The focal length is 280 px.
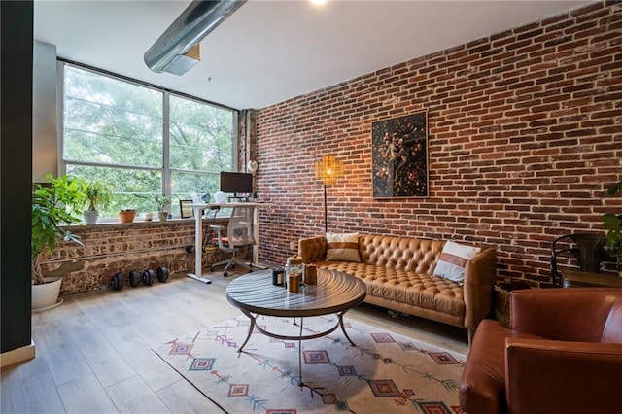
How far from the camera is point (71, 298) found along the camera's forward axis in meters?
3.42

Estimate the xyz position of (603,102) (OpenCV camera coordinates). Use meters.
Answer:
(2.50, -0.89, 2.41)

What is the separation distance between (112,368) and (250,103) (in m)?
4.43

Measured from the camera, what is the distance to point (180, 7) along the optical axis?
8.36 feet

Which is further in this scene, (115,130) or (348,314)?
(115,130)

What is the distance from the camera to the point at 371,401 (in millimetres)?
1698

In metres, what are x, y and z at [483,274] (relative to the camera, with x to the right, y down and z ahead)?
(1.48, 0.58, 2.41)

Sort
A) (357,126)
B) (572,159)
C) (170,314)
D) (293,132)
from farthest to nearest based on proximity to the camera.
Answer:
(293,132) > (357,126) > (170,314) > (572,159)

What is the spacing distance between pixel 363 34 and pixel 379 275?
2.55m

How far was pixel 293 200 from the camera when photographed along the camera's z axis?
193 inches

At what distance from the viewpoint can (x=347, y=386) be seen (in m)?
1.84

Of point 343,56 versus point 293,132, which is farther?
point 293,132

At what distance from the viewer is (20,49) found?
7.03ft

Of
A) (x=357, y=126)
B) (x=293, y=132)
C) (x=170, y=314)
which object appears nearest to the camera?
(x=170, y=314)

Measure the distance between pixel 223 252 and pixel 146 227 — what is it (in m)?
1.39

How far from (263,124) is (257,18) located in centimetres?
271

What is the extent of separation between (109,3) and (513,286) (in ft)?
14.9

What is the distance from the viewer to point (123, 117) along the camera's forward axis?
4160mm

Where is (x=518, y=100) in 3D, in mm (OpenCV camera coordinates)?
(2056, -1055, 2789)

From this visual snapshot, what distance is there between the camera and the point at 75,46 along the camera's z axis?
3.29 metres

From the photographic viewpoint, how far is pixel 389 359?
217 centimetres

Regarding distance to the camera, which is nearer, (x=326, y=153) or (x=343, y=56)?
(x=343, y=56)

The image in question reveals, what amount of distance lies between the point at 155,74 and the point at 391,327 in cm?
444
